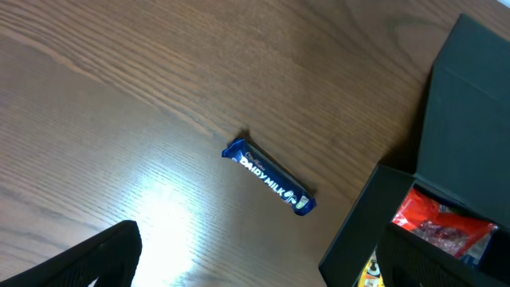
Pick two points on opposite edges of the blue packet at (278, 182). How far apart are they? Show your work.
Real size ≈ 14.1 cm
Opposite edges: (230, 144), (311, 208)
Apparent size = √((311 - 230)² + (208 - 144)²) = 103 px
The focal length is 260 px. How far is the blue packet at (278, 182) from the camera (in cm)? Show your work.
Depth = focal length · real size / apparent size = 260 · 14.1 / 103 = 35.6 cm
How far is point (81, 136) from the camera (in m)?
0.346
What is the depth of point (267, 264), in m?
0.383
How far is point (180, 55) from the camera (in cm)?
34.2
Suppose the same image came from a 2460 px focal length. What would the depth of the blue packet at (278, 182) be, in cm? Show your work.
Depth = focal length · real size / apparent size = 2460 · 14.1 / 103 = 336.8 cm
